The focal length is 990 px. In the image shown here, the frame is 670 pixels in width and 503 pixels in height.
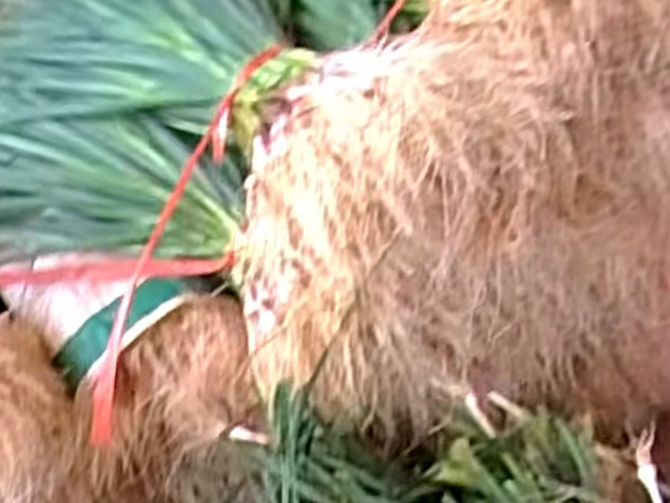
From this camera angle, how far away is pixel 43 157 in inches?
32.20

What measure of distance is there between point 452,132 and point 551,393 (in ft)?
1.016

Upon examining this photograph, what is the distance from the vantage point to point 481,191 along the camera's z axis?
73.8 cm

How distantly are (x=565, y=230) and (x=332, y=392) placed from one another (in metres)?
0.228

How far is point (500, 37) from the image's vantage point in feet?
2.514

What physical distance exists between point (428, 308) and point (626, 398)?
306 millimetres

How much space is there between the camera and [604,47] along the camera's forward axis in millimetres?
797

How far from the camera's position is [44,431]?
0.775 meters

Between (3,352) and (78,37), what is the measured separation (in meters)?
0.286

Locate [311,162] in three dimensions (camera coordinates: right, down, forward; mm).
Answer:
(-20, -63, 719)

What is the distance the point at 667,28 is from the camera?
2.675 feet

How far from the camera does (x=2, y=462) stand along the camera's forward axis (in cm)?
77.8

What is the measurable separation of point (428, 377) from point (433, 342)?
0.089 ft

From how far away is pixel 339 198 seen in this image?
0.704 m

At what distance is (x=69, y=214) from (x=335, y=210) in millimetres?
240

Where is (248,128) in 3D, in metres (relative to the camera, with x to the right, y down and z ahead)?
(-0.073, -0.098, 0.801)

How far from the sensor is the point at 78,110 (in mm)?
831

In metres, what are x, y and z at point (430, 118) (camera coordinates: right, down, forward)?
(0.061, -0.090, 0.699)
